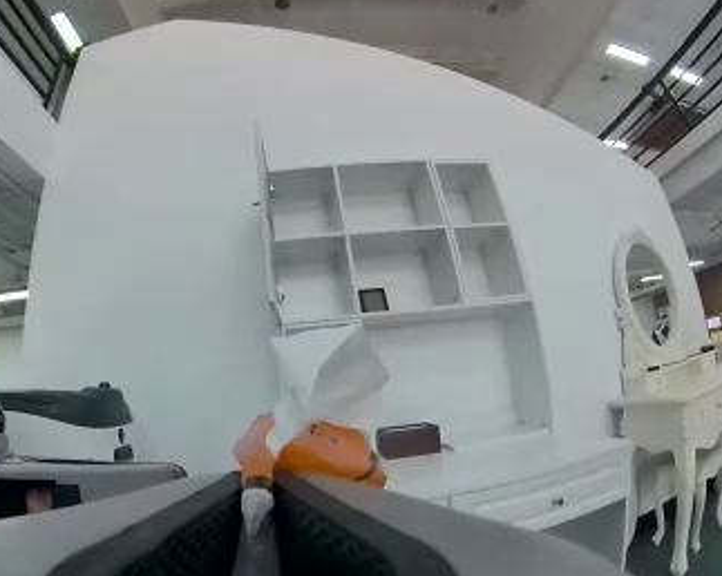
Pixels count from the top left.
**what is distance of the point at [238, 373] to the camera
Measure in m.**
1.28 meters.

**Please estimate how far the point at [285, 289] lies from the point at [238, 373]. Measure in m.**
0.41 meters.

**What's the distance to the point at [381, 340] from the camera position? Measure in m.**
1.44 meters.

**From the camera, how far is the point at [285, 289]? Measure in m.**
1.42 meters.

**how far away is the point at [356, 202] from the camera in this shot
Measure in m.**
1.61 meters.

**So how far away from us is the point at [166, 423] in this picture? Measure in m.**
1.17 meters.

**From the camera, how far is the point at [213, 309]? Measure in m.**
1.34 meters.

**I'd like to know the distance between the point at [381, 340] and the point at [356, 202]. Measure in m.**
0.66 meters.

